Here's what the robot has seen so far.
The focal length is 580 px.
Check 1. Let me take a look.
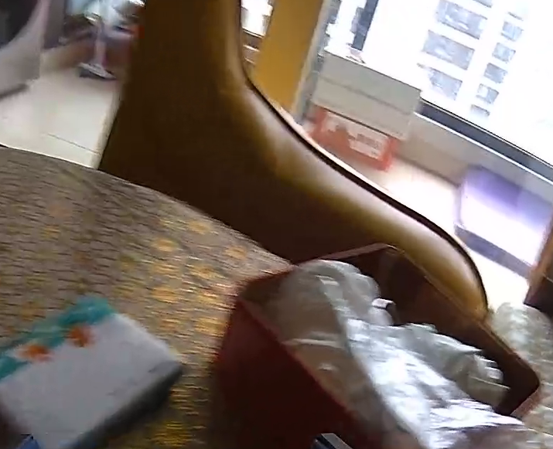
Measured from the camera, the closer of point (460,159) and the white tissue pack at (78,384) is the white tissue pack at (78,384).
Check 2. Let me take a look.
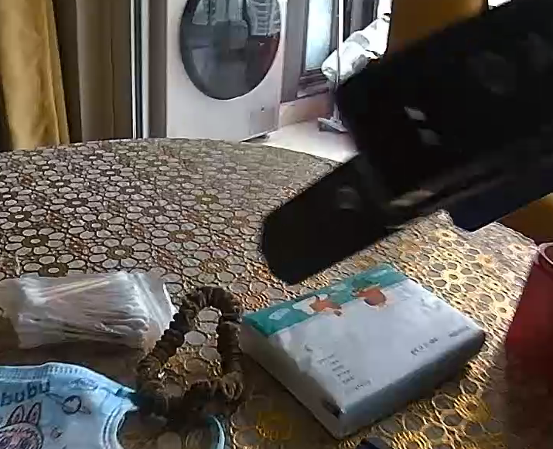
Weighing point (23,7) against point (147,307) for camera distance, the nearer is point (147,307).
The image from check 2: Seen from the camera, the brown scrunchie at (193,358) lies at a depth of 1.0 ft.
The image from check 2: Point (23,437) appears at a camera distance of 0.7 ft.
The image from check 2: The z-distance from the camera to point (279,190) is 1.6 ft.
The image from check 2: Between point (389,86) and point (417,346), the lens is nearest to point (389,86).
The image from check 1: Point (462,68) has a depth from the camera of 7.7 ft.
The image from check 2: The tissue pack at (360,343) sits 0.9 ft from the camera.
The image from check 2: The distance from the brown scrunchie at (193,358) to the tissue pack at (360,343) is 0.3 ft.
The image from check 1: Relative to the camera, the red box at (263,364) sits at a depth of 1.1 ft.
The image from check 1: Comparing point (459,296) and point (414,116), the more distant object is point (414,116).
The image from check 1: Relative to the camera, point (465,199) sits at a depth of 7.2 ft.
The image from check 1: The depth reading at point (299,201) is 2.5 ft.
